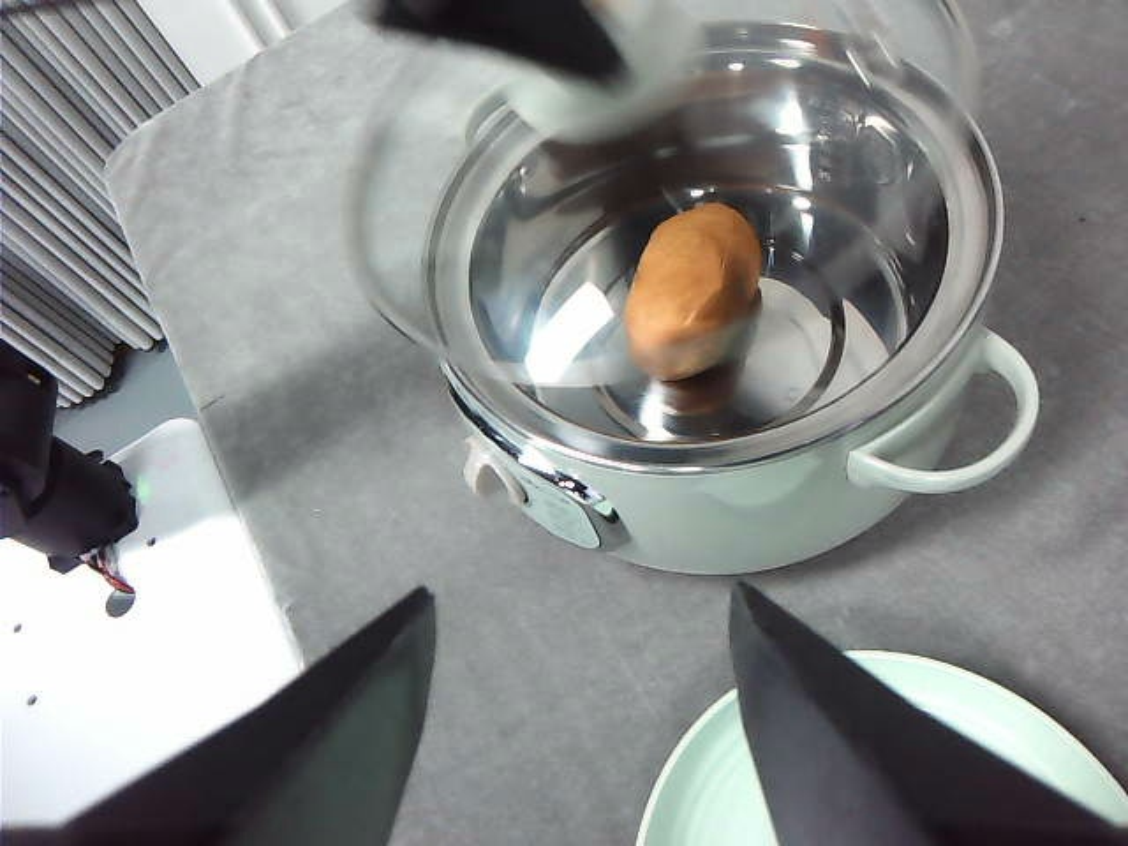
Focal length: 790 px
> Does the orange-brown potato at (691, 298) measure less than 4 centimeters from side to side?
no
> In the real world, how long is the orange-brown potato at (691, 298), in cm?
8.7 centimeters
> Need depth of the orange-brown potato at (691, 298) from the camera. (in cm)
35.9 centimeters
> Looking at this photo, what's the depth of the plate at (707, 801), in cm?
34.7 centimeters
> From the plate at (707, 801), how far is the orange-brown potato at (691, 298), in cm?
22.0 centimeters
